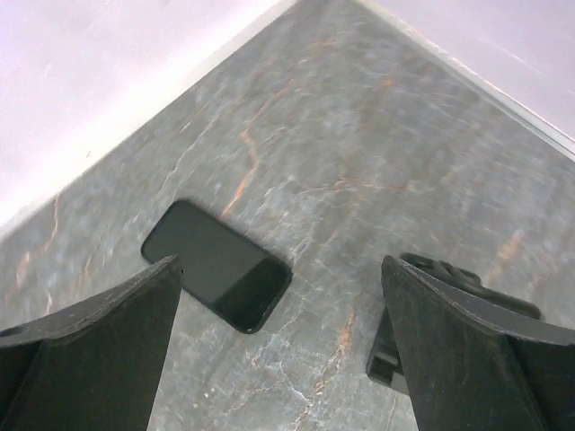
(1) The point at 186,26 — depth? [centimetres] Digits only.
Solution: 41.1
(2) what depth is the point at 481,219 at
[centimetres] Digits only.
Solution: 32.1
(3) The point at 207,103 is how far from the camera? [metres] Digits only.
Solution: 0.417
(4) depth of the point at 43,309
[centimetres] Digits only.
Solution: 37.1
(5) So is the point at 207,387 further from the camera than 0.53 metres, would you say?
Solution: no
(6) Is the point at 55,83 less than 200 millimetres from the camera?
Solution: no
